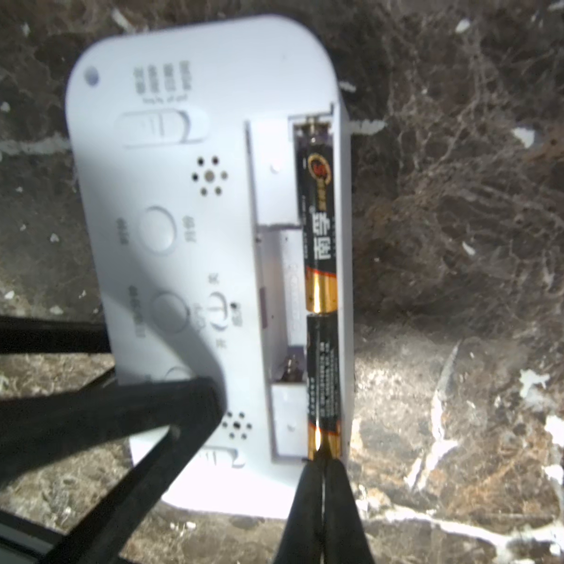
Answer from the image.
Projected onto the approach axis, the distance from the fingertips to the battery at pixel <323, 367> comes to 11 mm.
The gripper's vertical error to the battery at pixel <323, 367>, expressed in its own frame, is 28 mm up.
